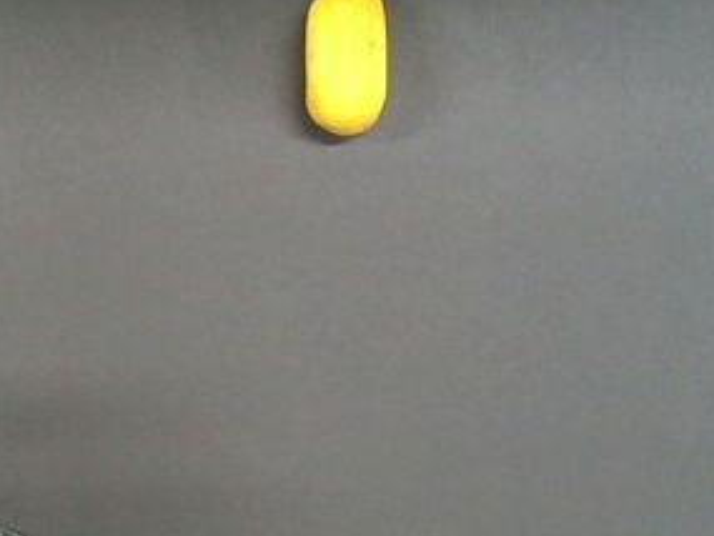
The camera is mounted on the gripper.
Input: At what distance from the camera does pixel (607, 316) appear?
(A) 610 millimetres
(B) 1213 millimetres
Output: (A)
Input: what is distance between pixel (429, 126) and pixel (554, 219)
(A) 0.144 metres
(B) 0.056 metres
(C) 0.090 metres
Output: (C)
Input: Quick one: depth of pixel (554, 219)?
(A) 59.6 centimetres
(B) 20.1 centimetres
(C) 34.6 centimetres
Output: (A)
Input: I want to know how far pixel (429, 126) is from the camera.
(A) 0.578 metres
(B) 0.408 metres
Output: (A)
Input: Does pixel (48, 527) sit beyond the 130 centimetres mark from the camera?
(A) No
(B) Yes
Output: (A)
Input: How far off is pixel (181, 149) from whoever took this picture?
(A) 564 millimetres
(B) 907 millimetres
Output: (A)
